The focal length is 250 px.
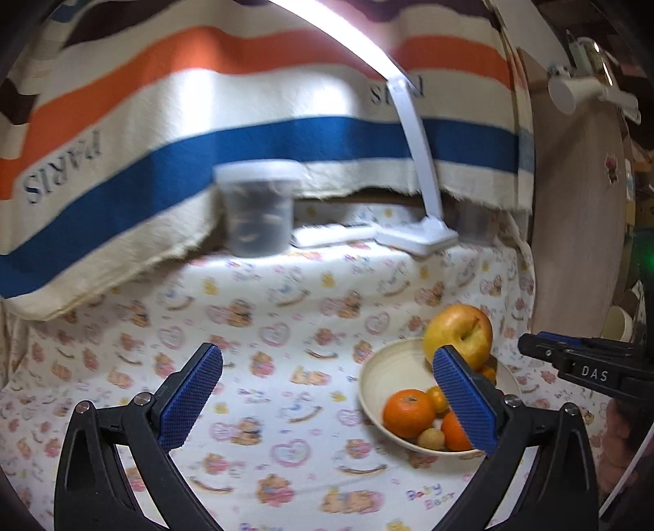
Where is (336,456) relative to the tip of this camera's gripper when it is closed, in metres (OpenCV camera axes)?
(0.010, 0.133, 0.053)

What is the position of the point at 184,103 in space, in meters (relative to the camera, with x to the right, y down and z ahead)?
(-0.142, -0.170, 0.180)

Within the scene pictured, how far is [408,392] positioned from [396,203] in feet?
1.048

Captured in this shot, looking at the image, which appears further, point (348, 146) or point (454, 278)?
point (454, 278)

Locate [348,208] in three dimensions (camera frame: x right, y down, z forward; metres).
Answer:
(0.038, -0.104, 0.395)

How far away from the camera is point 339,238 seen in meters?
0.335

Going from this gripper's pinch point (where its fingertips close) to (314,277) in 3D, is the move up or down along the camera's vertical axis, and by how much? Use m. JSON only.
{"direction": "up", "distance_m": 0.029}

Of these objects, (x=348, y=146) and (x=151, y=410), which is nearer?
(x=151, y=410)

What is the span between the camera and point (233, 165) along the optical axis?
0.237 metres

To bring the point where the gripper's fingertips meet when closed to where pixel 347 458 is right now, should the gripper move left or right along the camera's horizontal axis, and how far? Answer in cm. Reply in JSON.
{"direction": "right", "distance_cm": 2.0}

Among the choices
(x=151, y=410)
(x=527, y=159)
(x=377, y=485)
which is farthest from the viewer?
(x=527, y=159)

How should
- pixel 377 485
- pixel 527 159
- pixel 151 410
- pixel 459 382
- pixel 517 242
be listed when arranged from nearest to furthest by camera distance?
pixel 151 410 < pixel 459 382 < pixel 377 485 < pixel 527 159 < pixel 517 242

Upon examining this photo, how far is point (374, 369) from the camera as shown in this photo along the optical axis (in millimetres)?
289

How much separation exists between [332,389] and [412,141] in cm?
33.3

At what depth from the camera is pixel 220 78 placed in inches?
8.59

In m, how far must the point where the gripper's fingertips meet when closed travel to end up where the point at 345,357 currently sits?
0.207

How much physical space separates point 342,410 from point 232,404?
0.405 ft

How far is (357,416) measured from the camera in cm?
23.3

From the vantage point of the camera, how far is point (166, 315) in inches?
9.96

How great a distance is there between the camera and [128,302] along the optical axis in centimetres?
23.5

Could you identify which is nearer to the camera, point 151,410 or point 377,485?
point 151,410

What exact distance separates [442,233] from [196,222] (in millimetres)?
328

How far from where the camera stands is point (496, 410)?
56mm

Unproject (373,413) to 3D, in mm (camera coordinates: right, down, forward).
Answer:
(48, 142, 223)

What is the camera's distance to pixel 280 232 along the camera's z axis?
11.28 inches

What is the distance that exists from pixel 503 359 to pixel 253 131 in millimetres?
538

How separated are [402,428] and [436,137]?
0.350 meters
